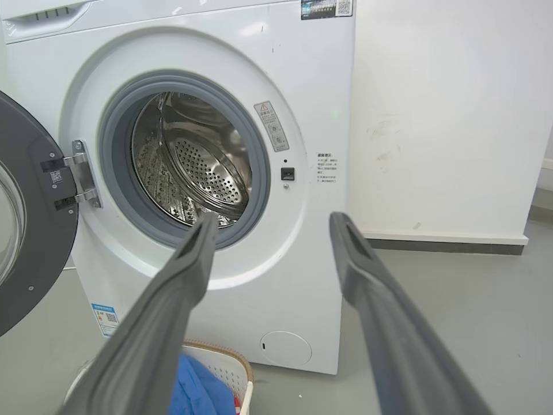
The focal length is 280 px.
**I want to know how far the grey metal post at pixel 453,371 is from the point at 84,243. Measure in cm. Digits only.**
not in view

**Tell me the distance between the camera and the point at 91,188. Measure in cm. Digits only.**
57.1

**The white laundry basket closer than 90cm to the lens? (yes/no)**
yes

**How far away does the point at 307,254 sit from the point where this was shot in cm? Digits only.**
51.4

